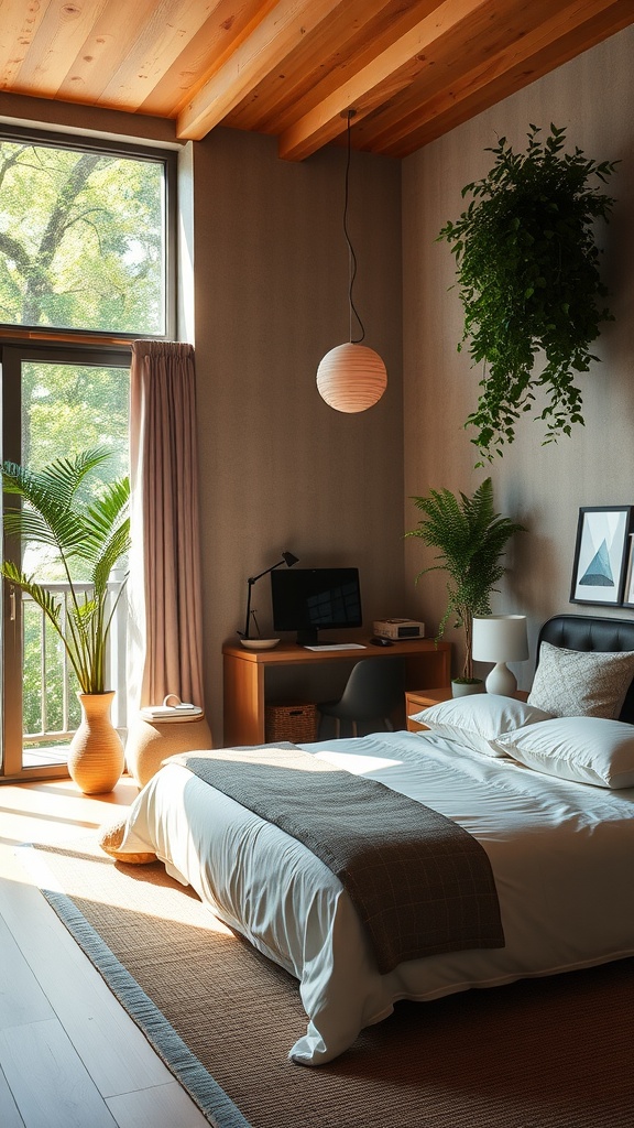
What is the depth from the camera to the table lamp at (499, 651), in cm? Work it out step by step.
Edges: (502, 615), (501, 695)
Physical span parallel to the image plane ≈ 33.6 cm
Span in the image = sqrt((502 - 501)^2 + (695 - 615)^2) = 80 px
Focal length ≈ 1030 px
Distance from the camera = focal length * physical span / span in the image = 1030 * 33.6 / 80 = 432.6 cm
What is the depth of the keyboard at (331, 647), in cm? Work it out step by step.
Edges: (306, 648), (365, 646)
Physical span parallel to the image plane ≈ 29.8 cm
Span in the image = sqrt((365 - 306)^2 + (648 - 646)^2) = 59 px
Distance from the camera = focal length * physical span / span in the image = 1030 * 29.8 / 59 = 520.2 cm
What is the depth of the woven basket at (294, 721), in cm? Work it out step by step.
Edges: (265, 724), (317, 724)
Physical span parallel to the image plane ≈ 26.5 cm
Span in the image = 317 - 265 = 52 px
Distance from the camera = focal length * physical span / span in the image = 1030 * 26.5 / 52 = 524.9 cm
